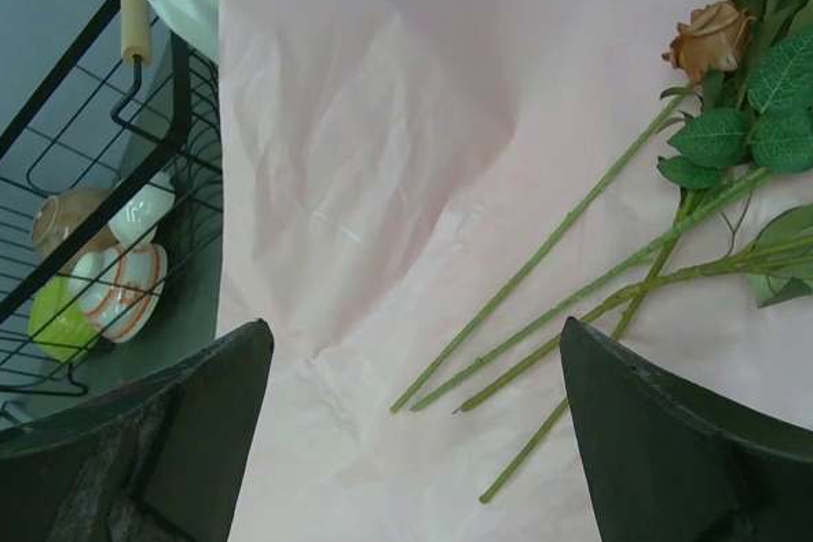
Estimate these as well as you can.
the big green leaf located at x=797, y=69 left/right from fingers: 191 mm to the right.
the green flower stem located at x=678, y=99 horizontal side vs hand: Right.
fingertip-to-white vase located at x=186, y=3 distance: 291 mm.
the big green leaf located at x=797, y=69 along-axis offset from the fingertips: 166 mm.
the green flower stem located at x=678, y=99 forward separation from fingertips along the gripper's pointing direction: 213 mm.
